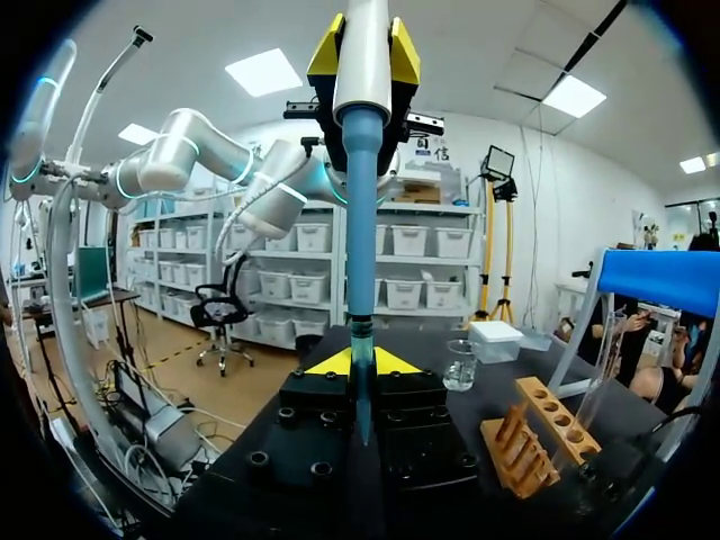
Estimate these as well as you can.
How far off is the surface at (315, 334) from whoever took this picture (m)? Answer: 1.9 metres.
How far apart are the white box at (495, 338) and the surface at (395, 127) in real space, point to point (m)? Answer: 0.5 metres.
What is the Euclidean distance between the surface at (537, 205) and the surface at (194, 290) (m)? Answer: 3.9 metres.
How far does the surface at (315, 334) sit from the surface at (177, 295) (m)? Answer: 2.0 metres.
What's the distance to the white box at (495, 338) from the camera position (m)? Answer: 0.4 metres.
